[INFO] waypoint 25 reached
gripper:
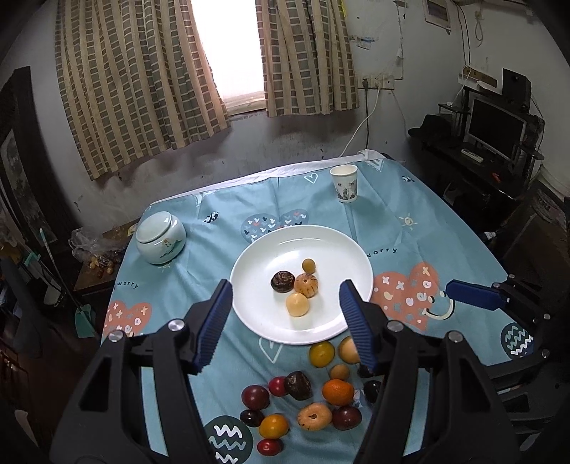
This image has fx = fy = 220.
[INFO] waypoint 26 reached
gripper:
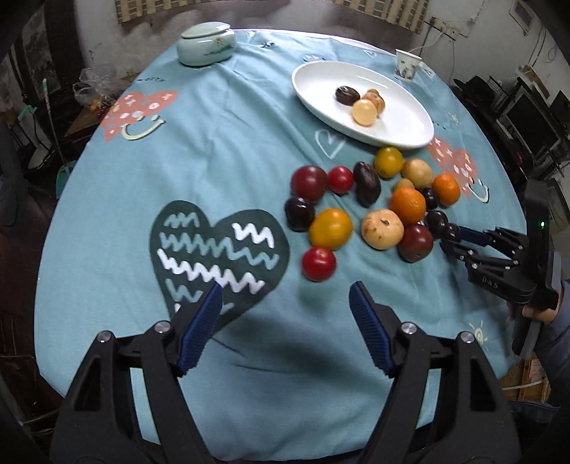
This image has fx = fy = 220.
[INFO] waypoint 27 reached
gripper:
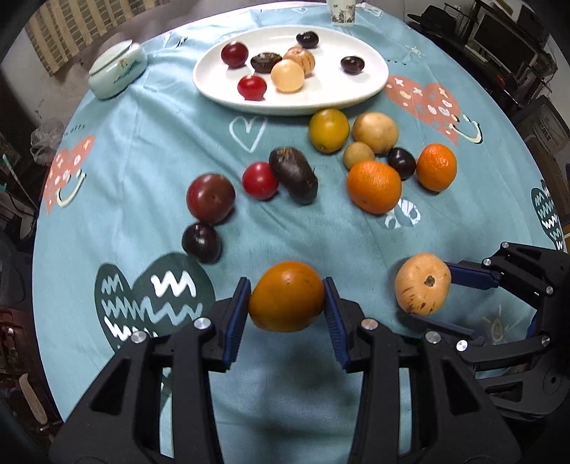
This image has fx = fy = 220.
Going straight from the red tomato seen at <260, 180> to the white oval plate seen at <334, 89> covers 0.164 meters.
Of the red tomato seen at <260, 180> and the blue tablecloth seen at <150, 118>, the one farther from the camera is the blue tablecloth.
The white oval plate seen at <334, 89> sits 0.223 meters from the camera.
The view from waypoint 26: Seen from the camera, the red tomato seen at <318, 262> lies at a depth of 0.178 meters.
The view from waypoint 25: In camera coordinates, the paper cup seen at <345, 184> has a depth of 0.521 meters.
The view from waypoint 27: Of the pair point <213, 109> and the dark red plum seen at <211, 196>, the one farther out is point <213, 109>.
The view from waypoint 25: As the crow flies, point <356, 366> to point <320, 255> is 0.228 meters.
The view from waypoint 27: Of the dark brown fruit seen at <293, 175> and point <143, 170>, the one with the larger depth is point <143, 170>.
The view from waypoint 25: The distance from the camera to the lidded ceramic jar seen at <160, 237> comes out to 0.447 meters.
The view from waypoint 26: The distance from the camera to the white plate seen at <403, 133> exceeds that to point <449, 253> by 0.085 meters.
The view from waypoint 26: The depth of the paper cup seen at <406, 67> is 0.381 meters.
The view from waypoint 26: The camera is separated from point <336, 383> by 0.154 meters.
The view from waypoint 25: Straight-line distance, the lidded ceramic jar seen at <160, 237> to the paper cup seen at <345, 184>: 0.461 meters.
